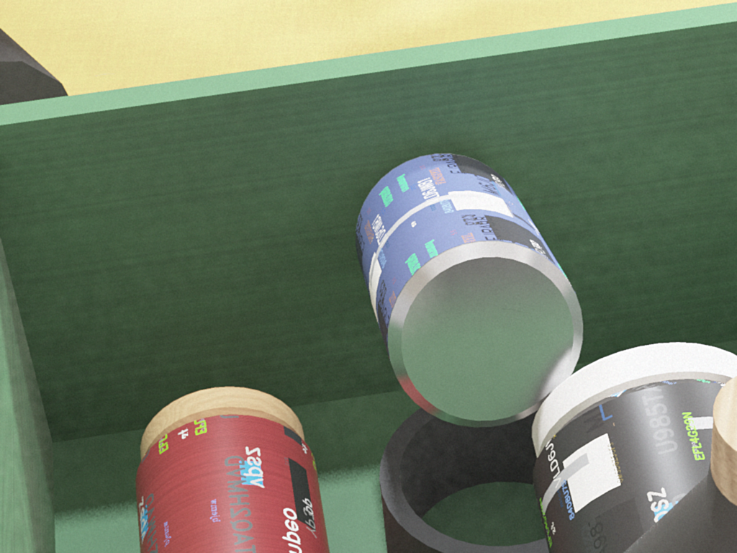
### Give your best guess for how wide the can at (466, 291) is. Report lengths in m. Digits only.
0.065

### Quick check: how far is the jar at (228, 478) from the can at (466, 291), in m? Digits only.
0.130

